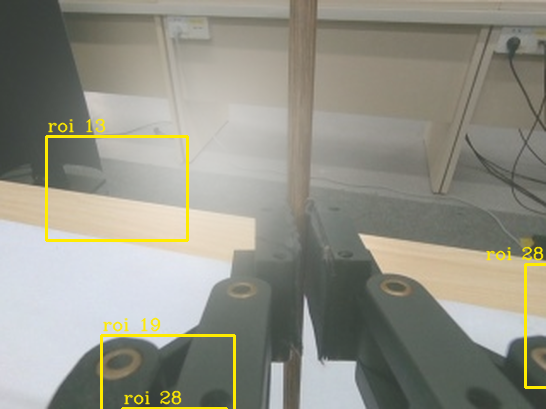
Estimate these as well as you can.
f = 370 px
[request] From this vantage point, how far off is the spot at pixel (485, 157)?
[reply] ~1.86 meters.
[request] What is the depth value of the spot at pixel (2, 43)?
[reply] ~1.19 meters.
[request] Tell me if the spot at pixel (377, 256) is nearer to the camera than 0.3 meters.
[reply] Nope.
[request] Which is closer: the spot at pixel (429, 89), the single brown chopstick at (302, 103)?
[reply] The single brown chopstick at (302, 103).
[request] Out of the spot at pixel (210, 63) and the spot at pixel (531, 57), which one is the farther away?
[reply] The spot at pixel (210, 63).
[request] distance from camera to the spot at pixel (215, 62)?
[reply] ~1.53 meters.
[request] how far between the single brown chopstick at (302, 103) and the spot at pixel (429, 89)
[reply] ~1.51 meters.
